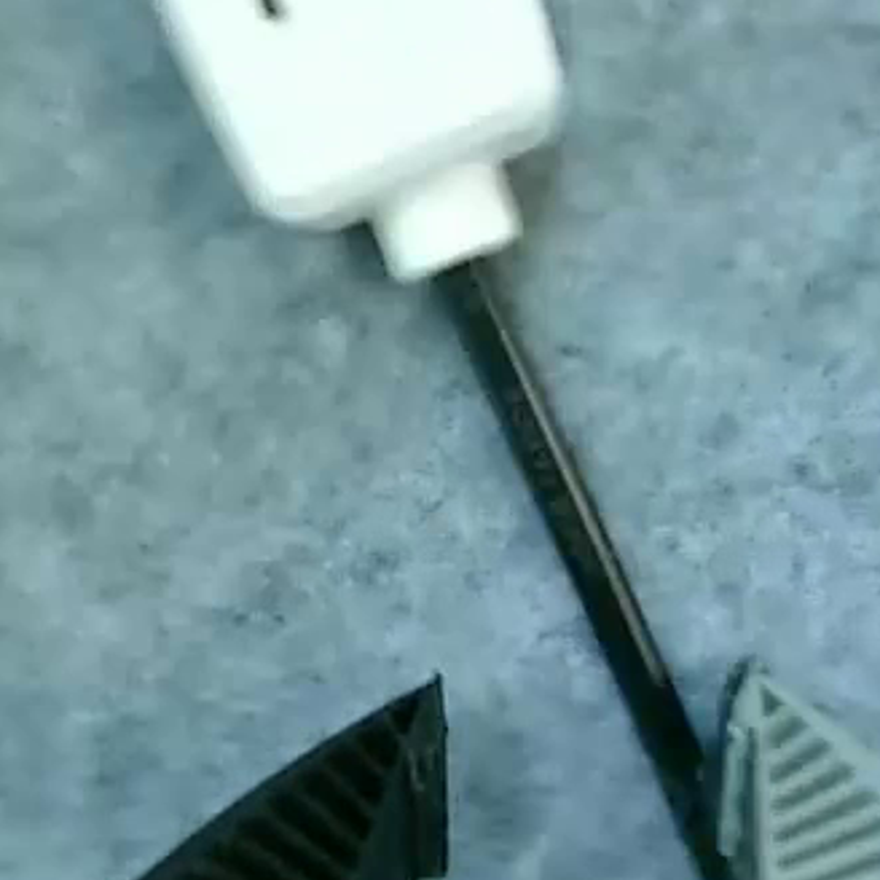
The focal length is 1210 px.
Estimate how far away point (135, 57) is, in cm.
11.7
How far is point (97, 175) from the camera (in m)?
0.119
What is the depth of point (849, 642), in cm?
11.4
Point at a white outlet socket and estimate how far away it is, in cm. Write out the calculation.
Location: (358, 60)
Edges: (194, 96), (562, 96)
Size in the image = 562 − 194 = 368 px
Actual size ≈ 2.9 cm
Distance = focal length × actual size / size in the image = 1210 × 2.9 / 368 = 9.5 cm
